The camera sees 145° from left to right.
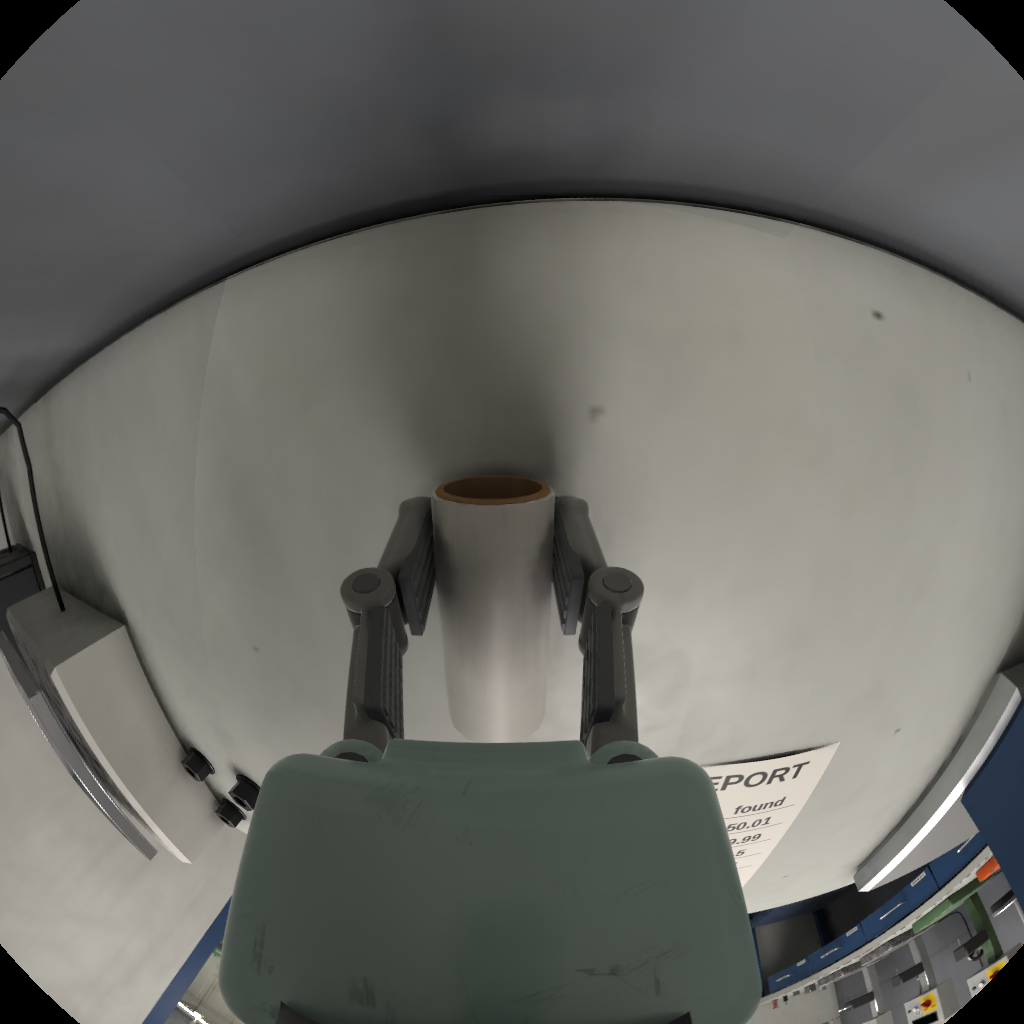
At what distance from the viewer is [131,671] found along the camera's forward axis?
267 mm

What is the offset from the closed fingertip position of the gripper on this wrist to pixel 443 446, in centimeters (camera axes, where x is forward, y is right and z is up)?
(3.8, -2.4, 4.1)

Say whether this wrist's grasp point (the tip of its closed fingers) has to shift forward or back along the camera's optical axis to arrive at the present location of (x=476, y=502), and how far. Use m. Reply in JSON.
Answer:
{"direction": "back", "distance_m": 0.022}

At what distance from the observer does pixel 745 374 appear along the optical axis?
0.14 meters

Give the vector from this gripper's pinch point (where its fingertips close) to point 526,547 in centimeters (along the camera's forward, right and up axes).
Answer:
(-1.7, 1.1, 0.2)

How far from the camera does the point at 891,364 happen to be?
12.5 centimetres

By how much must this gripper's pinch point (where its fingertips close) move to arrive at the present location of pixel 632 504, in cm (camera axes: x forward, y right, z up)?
(3.0, 5.7, 1.5)

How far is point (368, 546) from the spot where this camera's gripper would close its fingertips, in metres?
0.09

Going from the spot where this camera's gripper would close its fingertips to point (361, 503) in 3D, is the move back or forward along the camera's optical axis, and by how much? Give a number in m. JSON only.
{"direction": "forward", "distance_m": 0.052}

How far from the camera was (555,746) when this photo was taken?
0.06 metres

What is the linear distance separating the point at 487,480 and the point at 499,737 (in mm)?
98

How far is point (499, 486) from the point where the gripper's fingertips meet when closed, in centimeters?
2.8

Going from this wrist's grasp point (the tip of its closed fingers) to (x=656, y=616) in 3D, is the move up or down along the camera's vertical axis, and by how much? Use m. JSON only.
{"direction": "down", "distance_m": 0.037}

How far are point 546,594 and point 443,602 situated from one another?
0.112 ft

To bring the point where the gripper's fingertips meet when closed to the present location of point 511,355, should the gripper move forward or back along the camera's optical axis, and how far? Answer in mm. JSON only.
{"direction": "forward", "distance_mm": 23}

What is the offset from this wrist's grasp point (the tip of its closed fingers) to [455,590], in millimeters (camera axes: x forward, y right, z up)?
(-14, -11, -12)

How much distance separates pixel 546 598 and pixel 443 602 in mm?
34

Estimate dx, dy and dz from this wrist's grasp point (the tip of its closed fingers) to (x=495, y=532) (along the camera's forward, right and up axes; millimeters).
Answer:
(-22, 2, 6)

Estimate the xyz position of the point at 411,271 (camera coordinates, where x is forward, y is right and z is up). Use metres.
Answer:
(0.155, -0.045, 0.108)

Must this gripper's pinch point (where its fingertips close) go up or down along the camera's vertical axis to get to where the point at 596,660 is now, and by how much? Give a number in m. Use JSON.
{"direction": "down", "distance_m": 0.021}
